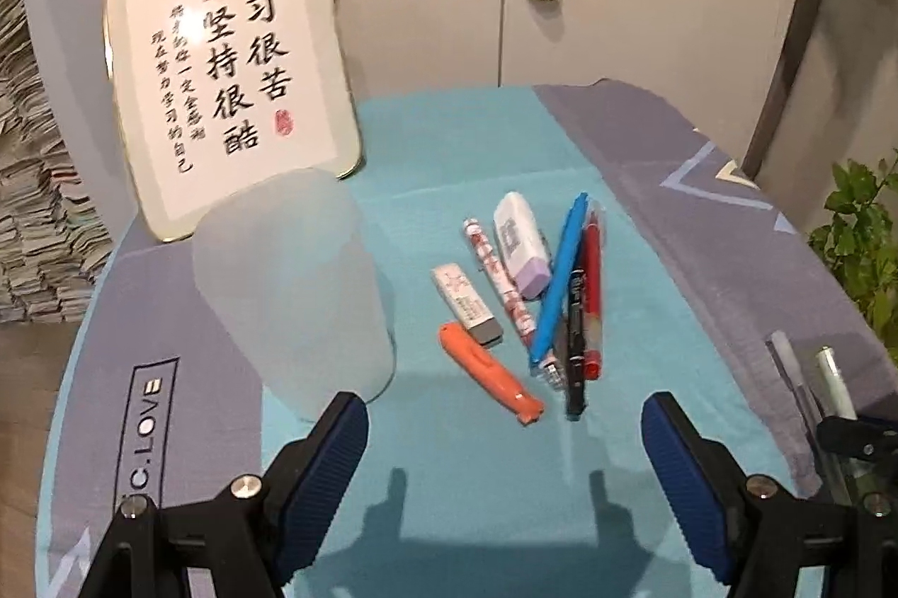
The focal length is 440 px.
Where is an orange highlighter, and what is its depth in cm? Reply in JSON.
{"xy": [492, 375], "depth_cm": 20.3}
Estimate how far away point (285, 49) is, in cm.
26.2
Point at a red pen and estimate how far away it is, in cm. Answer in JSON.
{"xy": [593, 297], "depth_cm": 24.3}
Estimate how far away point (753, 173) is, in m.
0.86
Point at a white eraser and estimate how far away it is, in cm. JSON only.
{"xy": [469, 304], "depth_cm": 23.2}
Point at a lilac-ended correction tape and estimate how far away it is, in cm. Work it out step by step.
Position in the image: (524, 244)
Opposite edges: (500, 253), (541, 238)
Span in pixels = √((541 − 500)² + (253 − 238)²) = 44 px
Physical span ≈ 2.6 cm
Distance = focal length × physical span / span in pixels = 440 × 2.6 / 44 = 26.0 cm
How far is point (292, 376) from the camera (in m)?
0.17
